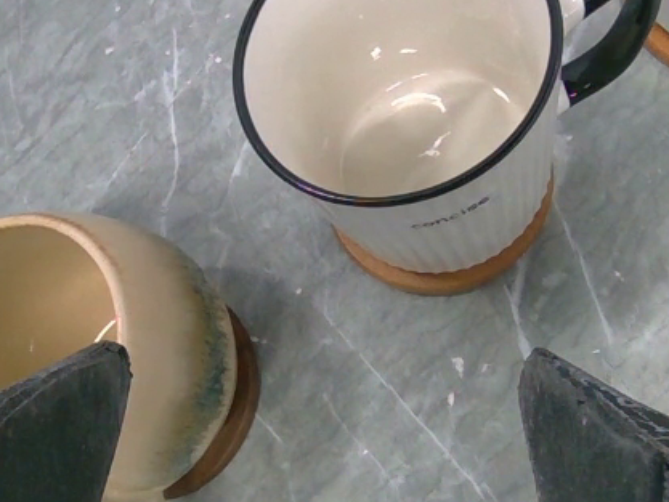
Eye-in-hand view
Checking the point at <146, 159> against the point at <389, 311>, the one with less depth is the point at <389, 311>.
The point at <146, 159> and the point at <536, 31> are 19.8 cm apart.
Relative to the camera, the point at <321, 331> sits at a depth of 27.9 cm.
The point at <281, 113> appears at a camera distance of 21.4 cm.
